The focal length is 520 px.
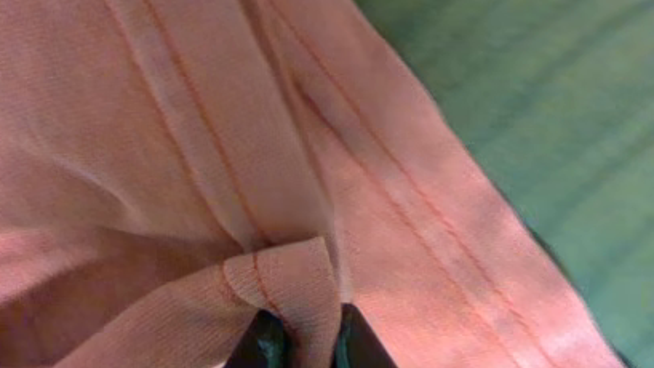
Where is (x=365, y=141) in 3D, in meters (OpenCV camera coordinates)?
(0.007, -0.008, 0.102)

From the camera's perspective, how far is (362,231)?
10.6 cm

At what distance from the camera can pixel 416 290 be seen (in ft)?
0.361

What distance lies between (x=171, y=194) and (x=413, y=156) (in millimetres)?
48

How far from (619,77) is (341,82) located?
5.4cm

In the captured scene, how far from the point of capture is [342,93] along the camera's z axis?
10.0 centimetres

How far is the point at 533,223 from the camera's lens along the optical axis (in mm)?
109

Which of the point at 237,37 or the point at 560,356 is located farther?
the point at 560,356

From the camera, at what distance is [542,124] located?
10.3cm

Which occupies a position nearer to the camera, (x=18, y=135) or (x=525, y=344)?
(x=18, y=135)

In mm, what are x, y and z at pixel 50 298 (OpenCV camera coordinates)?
(-57, 23, 104)

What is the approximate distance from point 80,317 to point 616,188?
0.370ft

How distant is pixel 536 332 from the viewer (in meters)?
0.115

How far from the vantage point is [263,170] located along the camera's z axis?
3.89 inches

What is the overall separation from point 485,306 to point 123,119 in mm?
83

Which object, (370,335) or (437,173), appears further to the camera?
(437,173)

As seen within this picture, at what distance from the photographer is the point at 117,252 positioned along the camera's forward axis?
10.2 centimetres

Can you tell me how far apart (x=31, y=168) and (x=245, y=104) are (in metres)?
0.043

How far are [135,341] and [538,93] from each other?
91mm

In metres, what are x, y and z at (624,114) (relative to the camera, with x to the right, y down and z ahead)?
(0.059, -0.014, 0.104)

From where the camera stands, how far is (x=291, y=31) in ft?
0.315
